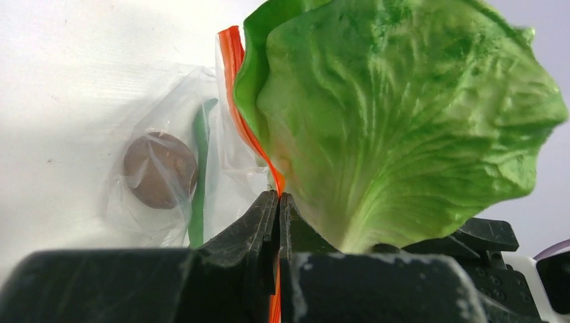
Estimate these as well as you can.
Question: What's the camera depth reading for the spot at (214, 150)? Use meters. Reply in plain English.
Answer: Seen from the camera, the spot at (214, 150) lies at a depth of 0.344 meters.

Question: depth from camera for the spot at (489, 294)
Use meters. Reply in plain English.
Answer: Relative to the camera, the spot at (489, 294) sits at a depth of 0.194 meters.

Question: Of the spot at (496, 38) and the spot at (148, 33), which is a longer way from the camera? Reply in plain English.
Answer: From the camera's viewpoint, the farther of the spot at (496, 38) and the spot at (148, 33) is the spot at (148, 33).

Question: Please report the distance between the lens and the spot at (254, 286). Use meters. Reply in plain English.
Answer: The z-distance from the camera to the spot at (254, 286) is 0.067 meters.

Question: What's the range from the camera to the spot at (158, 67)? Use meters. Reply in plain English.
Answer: Measured from the camera, the spot at (158, 67) is 0.307 meters away.

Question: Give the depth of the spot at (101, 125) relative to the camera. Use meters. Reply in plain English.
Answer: The distance from the camera to the spot at (101, 125) is 0.246 meters.

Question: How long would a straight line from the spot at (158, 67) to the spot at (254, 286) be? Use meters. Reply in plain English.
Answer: The distance of the spot at (158, 67) from the spot at (254, 286) is about 0.302 meters.

